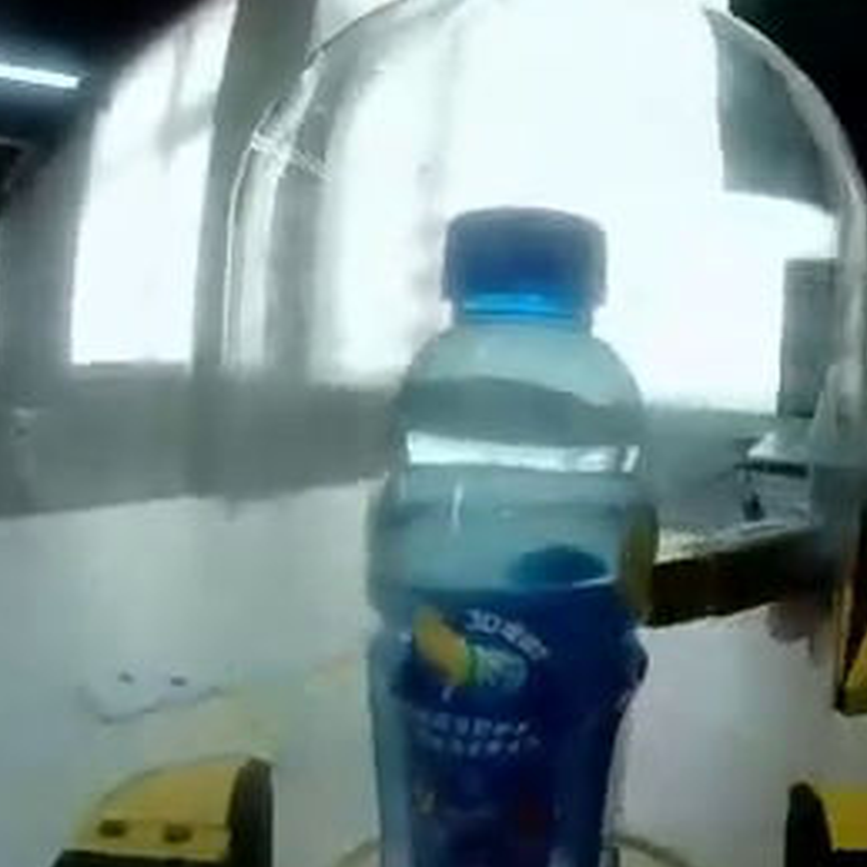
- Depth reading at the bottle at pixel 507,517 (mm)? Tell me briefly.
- Depth: 142 mm.
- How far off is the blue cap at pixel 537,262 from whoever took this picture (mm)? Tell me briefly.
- 148 mm, roughly.
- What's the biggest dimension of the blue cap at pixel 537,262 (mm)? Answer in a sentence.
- It's about 35 mm long.
